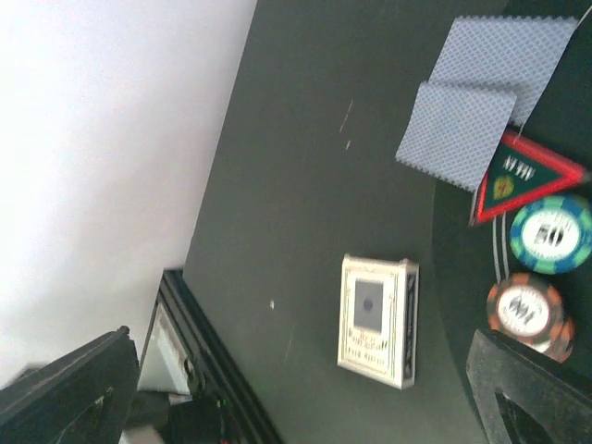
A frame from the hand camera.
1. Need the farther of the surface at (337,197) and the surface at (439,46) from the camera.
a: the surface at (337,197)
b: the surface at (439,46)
a
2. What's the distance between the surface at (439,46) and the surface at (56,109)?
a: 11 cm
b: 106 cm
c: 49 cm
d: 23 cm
c
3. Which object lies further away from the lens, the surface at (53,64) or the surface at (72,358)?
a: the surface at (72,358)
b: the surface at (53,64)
b
